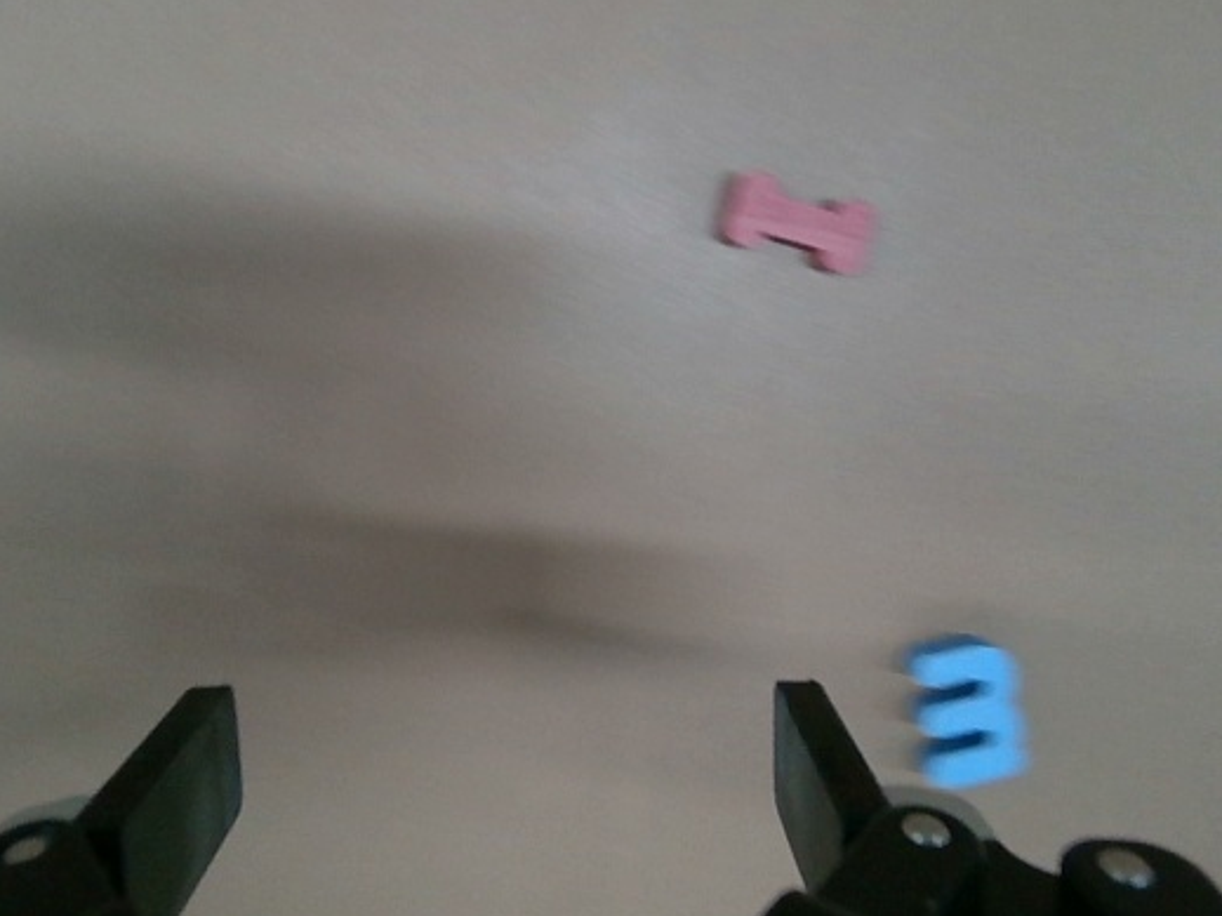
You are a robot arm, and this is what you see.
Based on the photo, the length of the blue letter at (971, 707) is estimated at 0.039 meters.
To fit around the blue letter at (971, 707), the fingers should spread 0.026 meters.
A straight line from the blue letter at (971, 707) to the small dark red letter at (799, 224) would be 0.129 meters long.
